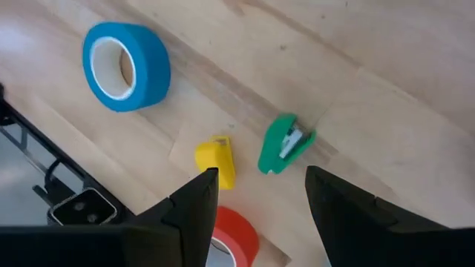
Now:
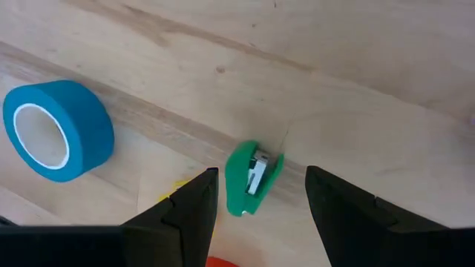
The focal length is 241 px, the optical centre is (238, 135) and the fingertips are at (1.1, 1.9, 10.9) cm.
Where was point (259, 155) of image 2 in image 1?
[297, 126]
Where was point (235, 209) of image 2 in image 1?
[264, 167]
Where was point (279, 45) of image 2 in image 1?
[339, 38]
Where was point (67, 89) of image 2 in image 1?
[143, 33]
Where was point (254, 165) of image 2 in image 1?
[291, 134]
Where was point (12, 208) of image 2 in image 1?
[55, 127]
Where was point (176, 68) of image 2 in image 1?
[243, 37]
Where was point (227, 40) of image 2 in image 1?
[296, 23]
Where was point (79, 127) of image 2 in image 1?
[148, 68]
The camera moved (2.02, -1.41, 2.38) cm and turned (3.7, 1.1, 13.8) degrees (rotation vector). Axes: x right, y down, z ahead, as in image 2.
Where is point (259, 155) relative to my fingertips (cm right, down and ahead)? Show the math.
Same point in image 1: (297, 126)
Lens distortion: small
Corrected for the turn = (297, 126) rotated by (-3.7, -1.1, -13.8) degrees = (290, 128)
Shift in x = 290 - 259 = 31 px
Pixels from centre = 290 - 238 = 52 px
Depth = (focal length × move right - pixels from centre × move ahead) / shift = (241 × 2.02 - 52 × 2.38) / 31 = (486.82 - 123.76) / 31 = 363.06 / 31 = 11.7 cm
Right of the camera = (x - centre x) × depth / focal length = (259 - 238) × 11.7 / 241 = 1.0 cm
Down from the camera = (y - centre y) × depth / focal length = (155 - 135) × 11.7 / 241 = 1.0 cm
From the fingertips = (right, down, depth) - fingertips = (1.0, 1.0, 11.7) - (1.1, 1.9, 10.9) = (-0.1, -0.9, 0.8) cm
Between the fingers? maybe
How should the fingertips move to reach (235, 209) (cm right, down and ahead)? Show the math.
Same point in image 1: (264, 167)
Lens distortion: small
Corrected for the turn = (264, 167) rotated by (-3.7, -1.1, -13.8) degrees = (268, 176)
Shift in x = 268 - 235 = 33 px
Pixels from centre = 268 - 238 = 30 px
Depth = (focal length × move right - pixels from centre × move ahead) / shift = (241 × 2.02 - 30 × 2.38) / 33 = (486.82 - 71.4) / 33 = 415.42 / 33 = 12.6 cm
Right of the camera = (x - centre x) × depth / focal length = (235 - 238) × 12.6 / 241 = -0.2 cm
Down from the camera = (y - centre y) × depth / focal length = (209 - 135) × 12.6 / 241 = 3.9 cm
From the fingertips = (right, down, depth) - fingertips = (-0.2, 3.9, 12.6) - (1.1, 1.9, 10.9) = (-1.3, 2.0, 1.7) cm
Between the fingers? no
